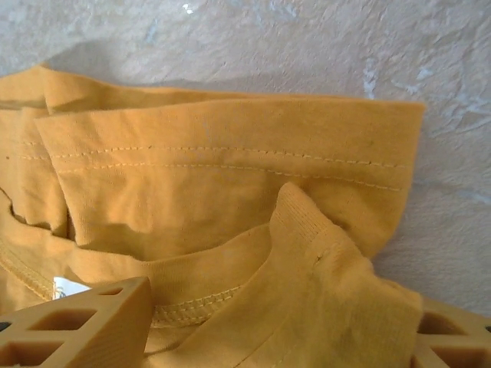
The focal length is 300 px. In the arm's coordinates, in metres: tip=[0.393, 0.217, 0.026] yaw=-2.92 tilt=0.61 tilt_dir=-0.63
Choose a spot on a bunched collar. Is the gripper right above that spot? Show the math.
Bunched collar: pixel (307, 230)
Spot straight below the gripper: (245, 291)
Error right in the picture ≈ 0.020 m
Error up in the picture ≈ 0.021 m
Picture right, in the arm's axes = (cos(yaw), sin(yaw)) = (cos(-2.92), sin(-2.92)) = (-0.976, -0.220)
Picture up, in the arm's axes = (-sin(yaw), cos(yaw)) = (0.220, -0.976)
Move = error right · picture right + error up · picture up = 0.020 · (-0.976, -0.220) + 0.021 · (0.220, -0.976) = (-0.015, -0.025) m
Target = tip + move = (0.393, 0.217) + (-0.015, -0.025) = (0.378, 0.192) m
Length of the move = √((-0.015)² + (-0.025)²) = 0.029 m
Lined up (within 0.02 m)? 0.029 ≥ 0.02, so no
